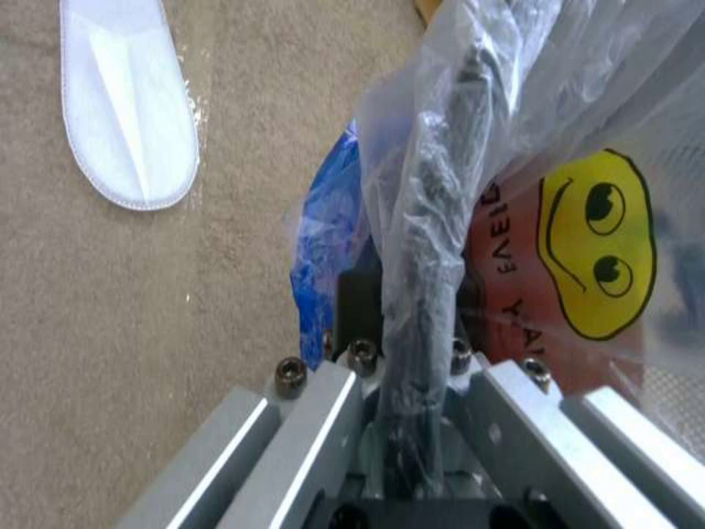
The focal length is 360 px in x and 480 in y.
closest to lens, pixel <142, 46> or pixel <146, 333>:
pixel <146, 333>
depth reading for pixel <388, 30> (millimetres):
624
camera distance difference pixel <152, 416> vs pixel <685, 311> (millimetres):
128
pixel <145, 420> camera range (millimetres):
297
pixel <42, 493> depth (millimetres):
254
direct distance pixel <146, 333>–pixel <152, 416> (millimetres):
54
